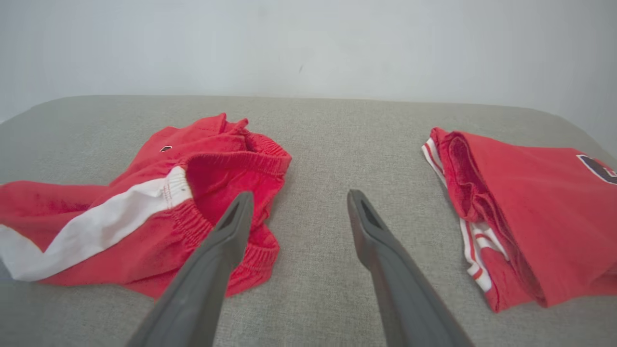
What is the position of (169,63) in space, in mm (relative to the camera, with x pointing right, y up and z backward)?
(-331, 301, -546)

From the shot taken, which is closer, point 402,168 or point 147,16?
point 402,168

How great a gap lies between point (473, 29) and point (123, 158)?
1.994 ft

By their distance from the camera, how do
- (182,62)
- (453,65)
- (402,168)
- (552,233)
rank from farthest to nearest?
(182,62)
(453,65)
(402,168)
(552,233)

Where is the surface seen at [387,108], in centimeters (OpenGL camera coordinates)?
(12.3, 12.8, -36.5)

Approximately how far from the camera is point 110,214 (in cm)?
16.6

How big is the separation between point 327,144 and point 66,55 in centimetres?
75.8

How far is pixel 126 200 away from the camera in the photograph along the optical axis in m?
0.16

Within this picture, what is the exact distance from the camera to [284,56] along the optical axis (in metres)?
0.50

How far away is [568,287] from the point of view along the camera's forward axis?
14.1 centimetres

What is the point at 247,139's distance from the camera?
22.1 centimetres

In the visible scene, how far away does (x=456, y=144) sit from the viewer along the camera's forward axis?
0.751ft

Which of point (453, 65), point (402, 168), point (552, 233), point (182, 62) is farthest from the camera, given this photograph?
point (182, 62)

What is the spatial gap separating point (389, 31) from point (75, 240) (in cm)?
55.0

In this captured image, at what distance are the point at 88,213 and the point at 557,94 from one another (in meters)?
0.78

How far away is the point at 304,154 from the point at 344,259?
0.14m

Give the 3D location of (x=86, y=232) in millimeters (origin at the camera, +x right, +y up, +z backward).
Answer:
(-168, -32, -170)

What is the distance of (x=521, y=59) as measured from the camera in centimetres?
43.9

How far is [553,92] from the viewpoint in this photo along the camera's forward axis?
466mm

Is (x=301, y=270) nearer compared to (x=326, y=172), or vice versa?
(x=301, y=270)

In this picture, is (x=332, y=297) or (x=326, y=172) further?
(x=326, y=172)

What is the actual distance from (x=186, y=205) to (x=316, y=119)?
234mm

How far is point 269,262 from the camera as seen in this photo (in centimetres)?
18.0
